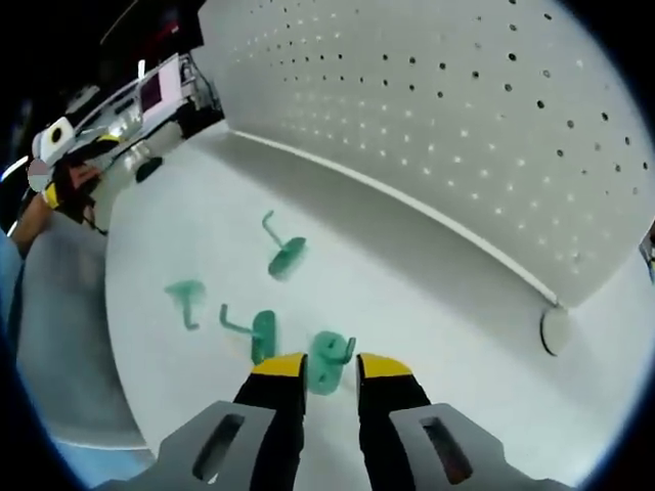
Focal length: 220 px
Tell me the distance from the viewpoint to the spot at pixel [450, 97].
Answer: 0.115 meters
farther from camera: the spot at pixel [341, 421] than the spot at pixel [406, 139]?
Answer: No
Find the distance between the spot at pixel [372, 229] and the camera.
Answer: 0.209 meters
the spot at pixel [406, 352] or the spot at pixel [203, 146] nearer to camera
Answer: The spot at pixel [406, 352]
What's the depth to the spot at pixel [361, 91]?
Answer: 0.166 meters
